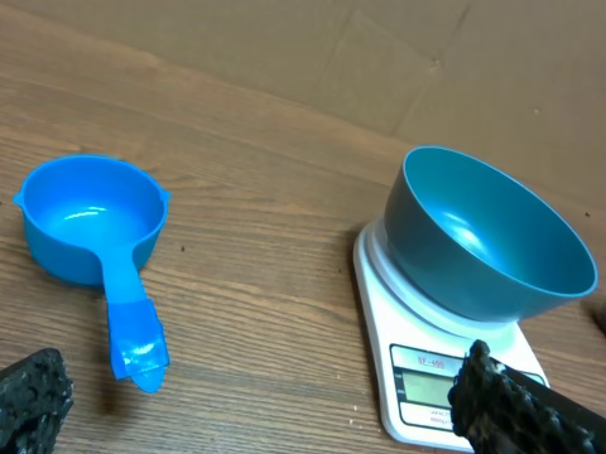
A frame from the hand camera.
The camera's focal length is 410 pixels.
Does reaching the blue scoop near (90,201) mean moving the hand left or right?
left
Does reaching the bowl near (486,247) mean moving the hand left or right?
right
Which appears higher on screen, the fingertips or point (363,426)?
the fingertips
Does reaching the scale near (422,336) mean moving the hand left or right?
right
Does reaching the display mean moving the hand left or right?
right
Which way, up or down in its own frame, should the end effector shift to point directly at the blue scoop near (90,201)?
down
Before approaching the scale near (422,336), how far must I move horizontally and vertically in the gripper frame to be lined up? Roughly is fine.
12 centimeters to the right, 14 centimeters down
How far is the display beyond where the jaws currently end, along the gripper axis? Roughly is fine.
around 13 centimeters
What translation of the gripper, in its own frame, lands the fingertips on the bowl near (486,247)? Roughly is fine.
21 centimeters to the right, 12 centimeters down, 28 centimeters forward
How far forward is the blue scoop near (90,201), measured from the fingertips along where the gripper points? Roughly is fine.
around 21 centimeters
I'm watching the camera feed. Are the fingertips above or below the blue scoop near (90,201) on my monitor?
below
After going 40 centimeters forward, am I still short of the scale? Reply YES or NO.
NO
